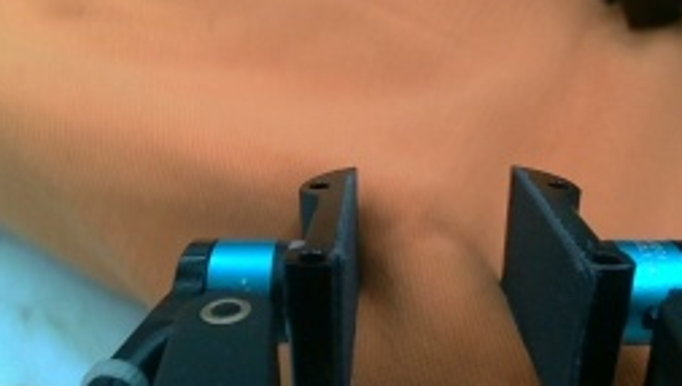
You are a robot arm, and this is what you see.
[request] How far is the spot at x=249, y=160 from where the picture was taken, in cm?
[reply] 11.4 centimetres.
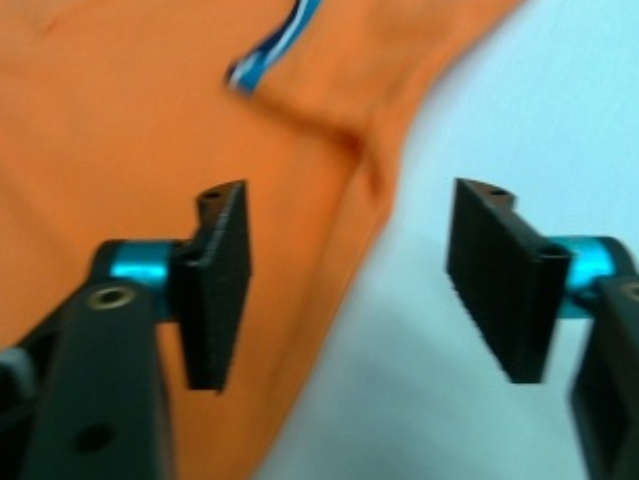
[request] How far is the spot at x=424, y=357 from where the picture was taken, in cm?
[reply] 12.7 centimetres.
